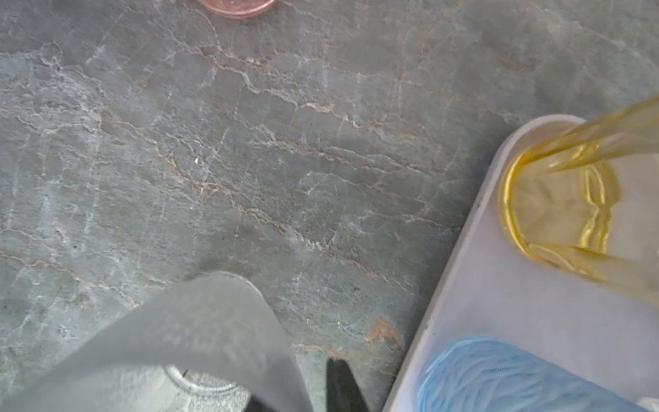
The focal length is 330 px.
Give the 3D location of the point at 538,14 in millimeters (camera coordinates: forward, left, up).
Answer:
(182, -112, 97)

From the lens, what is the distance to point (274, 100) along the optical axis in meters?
0.16

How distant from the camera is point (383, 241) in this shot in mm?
170

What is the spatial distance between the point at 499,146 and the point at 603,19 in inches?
3.55

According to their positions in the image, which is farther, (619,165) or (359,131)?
(359,131)

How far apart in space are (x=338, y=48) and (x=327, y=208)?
0.253ft

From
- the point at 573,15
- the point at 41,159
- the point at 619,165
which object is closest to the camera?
the point at 619,165

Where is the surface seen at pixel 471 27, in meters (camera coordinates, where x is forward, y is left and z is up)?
(0.177, -0.074, 0.089)

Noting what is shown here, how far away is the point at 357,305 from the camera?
6.60 inches

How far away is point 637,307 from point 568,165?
10.9 cm

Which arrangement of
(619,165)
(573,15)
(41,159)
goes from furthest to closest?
1. (573,15)
2. (41,159)
3. (619,165)

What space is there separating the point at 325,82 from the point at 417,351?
13.0cm

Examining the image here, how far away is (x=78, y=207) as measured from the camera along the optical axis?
0.483 ft

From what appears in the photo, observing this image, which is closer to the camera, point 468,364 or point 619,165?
point 619,165

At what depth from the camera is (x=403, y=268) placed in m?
0.17

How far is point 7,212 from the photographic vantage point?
142 millimetres

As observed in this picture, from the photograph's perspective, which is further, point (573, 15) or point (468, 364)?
point (573, 15)

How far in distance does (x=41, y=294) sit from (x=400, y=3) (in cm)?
22.1

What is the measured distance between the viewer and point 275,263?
161 millimetres

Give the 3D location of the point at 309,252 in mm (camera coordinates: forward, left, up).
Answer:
(164, 11, -21)

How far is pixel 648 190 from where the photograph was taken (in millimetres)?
101

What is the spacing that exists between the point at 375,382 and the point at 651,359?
0.477 feet

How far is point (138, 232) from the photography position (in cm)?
15.1
